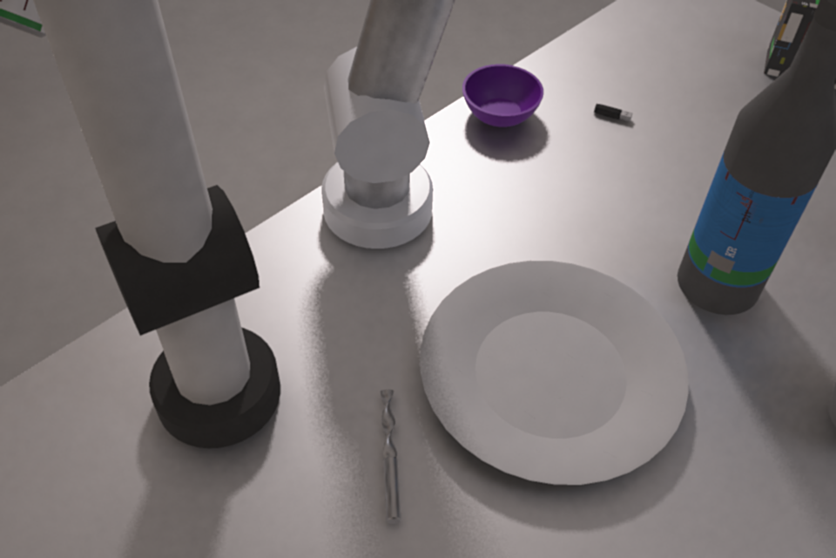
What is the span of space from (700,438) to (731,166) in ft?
0.724

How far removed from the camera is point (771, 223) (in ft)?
2.274

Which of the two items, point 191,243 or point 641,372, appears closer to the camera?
point 191,243

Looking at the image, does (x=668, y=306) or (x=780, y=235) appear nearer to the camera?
(x=780, y=235)

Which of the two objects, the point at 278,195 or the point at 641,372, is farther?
the point at 278,195

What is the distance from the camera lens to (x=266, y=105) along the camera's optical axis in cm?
204.3

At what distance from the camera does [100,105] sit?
0.463 metres

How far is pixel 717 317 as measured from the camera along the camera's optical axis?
784 mm

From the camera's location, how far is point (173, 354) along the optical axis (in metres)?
0.631

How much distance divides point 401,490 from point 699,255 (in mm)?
330

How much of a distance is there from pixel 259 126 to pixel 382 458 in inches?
56.46

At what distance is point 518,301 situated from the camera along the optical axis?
78.2cm

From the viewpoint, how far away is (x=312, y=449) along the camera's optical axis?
693mm

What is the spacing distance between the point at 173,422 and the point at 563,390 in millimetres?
317

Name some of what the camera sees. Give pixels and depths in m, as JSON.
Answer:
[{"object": "plate", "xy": [554, 372], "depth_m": 0.739}]

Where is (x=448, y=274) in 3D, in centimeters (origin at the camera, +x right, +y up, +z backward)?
(2.8, 0.4, -81.2)

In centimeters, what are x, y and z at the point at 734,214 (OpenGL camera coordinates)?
(25.6, 5.2, -70.1)

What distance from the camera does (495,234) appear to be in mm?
844
